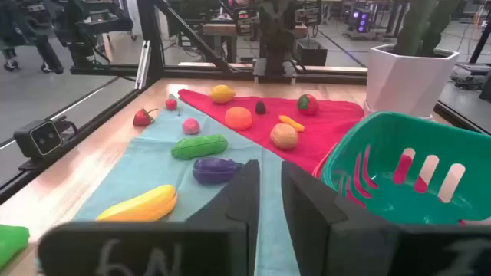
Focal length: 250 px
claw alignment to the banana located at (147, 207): Left by 0.117 m, down by 0.111 m.
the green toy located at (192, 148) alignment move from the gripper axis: Left by 0.093 m, down by 0.096 m.
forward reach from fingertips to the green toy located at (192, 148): 0.259 m.
